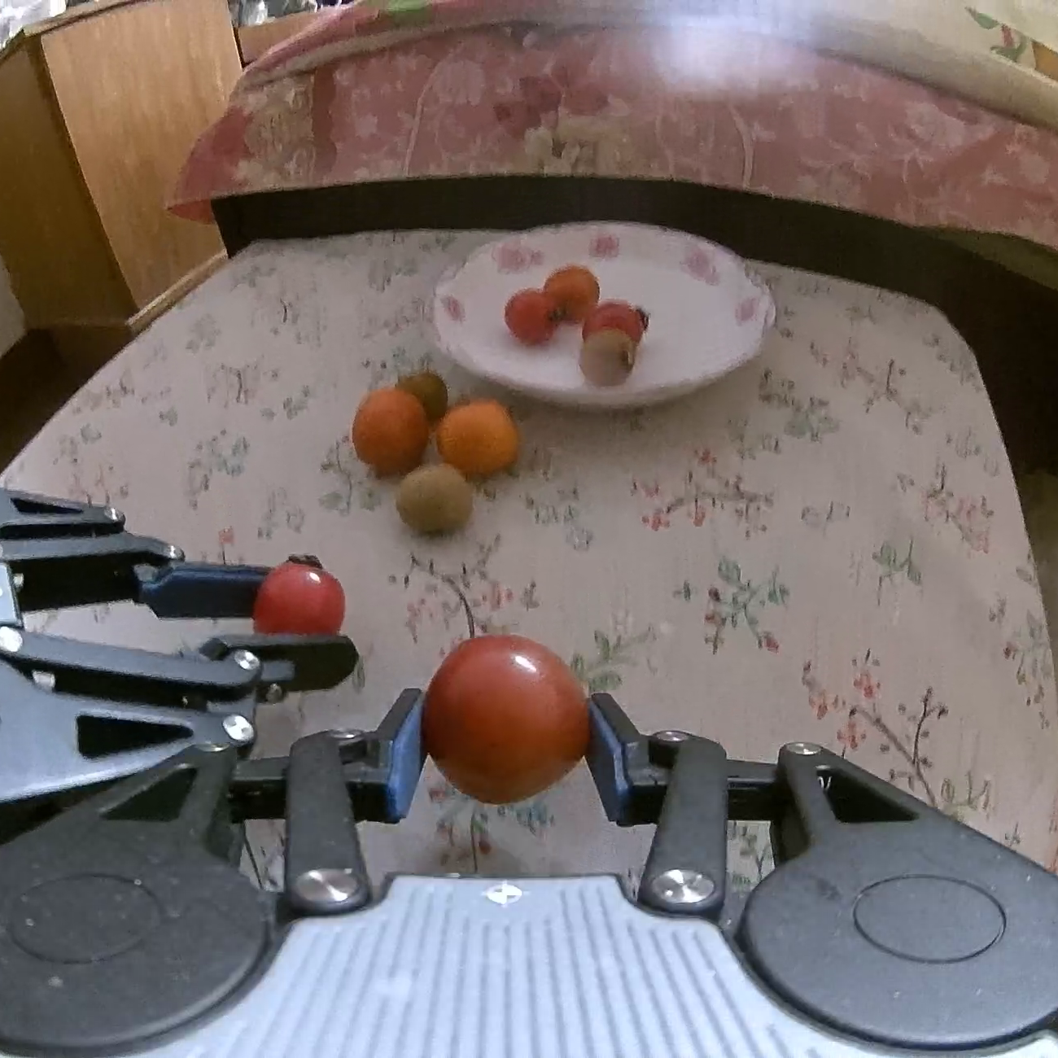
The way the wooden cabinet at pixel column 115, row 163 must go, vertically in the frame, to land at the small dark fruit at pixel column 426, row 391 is down.
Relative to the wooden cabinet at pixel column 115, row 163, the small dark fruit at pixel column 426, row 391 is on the right in the image.
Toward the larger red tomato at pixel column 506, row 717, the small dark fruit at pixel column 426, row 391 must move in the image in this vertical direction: down.
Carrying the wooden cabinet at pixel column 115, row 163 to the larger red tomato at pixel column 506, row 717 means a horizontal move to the right in the frame.
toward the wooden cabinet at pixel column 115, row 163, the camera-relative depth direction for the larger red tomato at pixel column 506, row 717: farther
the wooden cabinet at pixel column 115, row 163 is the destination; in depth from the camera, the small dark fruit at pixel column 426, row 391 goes farther
